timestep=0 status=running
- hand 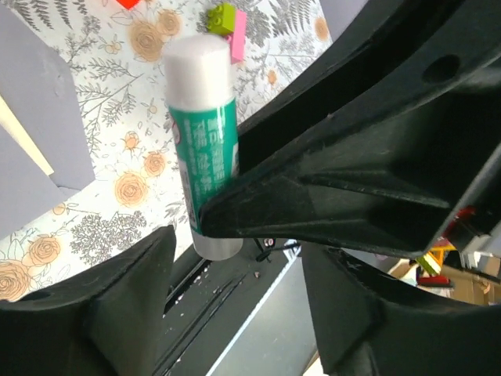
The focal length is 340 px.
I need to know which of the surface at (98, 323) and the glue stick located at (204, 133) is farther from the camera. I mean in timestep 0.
the glue stick located at (204, 133)
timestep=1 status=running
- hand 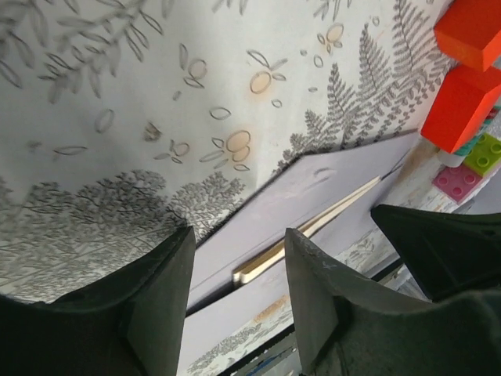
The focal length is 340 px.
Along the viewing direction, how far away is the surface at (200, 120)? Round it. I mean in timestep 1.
around 0.11 meters
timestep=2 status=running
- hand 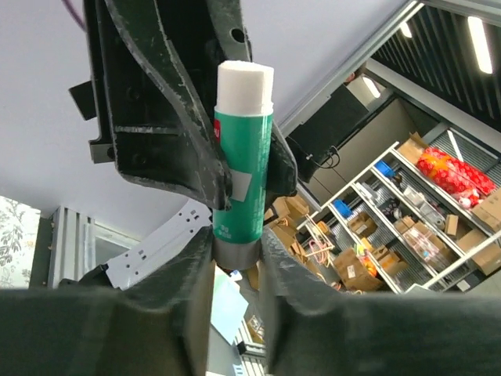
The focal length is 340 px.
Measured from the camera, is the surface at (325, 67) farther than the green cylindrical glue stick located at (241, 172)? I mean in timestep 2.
yes
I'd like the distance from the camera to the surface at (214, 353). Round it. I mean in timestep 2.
around 0.82 meters
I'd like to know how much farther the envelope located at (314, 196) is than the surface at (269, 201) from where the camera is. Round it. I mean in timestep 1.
around 0.03 meters
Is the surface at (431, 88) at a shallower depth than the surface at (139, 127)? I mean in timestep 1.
no
